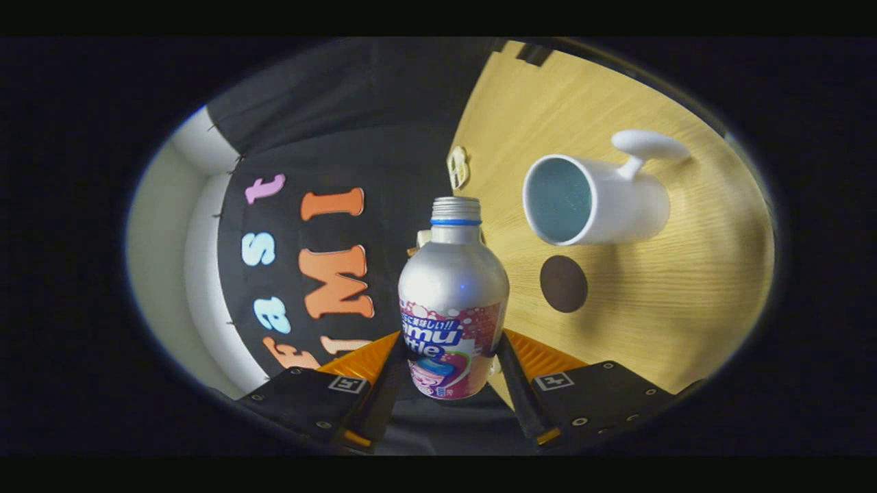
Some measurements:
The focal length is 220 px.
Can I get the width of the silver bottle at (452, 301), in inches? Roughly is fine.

Approximately 2 inches.

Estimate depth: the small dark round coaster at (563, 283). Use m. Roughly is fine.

The small dark round coaster at (563, 283) sits about 0.25 meters away.

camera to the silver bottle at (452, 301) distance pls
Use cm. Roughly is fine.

10 centimeters or so.

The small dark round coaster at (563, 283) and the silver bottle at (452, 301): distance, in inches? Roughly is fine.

I'd say 8 inches.

